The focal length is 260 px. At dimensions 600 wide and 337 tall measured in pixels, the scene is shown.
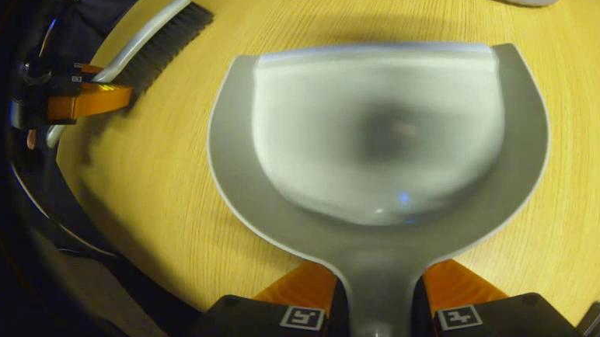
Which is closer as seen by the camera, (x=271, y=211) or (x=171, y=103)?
(x=271, y=211)

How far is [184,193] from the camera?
20.4 centimetres

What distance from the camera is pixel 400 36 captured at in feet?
0.56

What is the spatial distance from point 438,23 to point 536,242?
9.17 inches

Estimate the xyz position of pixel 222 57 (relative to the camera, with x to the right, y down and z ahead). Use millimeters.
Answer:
(-87, -120, 224)

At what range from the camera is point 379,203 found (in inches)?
6.17

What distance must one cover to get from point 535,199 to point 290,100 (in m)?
0.21

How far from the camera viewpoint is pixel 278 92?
0.614 feet

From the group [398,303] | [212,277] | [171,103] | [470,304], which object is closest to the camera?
[470,304]

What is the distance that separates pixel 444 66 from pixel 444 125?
51mm

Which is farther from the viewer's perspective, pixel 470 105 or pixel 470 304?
pixel 470 105

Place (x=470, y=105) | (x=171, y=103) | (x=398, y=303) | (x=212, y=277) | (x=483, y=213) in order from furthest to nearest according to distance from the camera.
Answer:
1. (x=171, y=103)
2. (x=212, y=277)
3. (x=470, y=105)
4. (x=483, y=213)
5. (x=398, y=303)

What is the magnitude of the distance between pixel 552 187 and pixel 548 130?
70 millimetres

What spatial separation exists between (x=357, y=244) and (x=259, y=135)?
115mm

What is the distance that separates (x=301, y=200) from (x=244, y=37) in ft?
0.62

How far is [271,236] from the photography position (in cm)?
13.5

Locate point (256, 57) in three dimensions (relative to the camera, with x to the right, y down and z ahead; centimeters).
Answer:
(-4.2, -9.9, 18.5)

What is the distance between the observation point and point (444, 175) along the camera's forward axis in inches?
5.62

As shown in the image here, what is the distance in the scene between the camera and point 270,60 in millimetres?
182

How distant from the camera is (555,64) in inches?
4.58

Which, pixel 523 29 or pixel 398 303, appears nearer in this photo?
pixel 398 303

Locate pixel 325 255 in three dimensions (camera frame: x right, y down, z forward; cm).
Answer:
(1.1, 5.3, 12.8)

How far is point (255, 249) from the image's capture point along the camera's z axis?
17.8cm
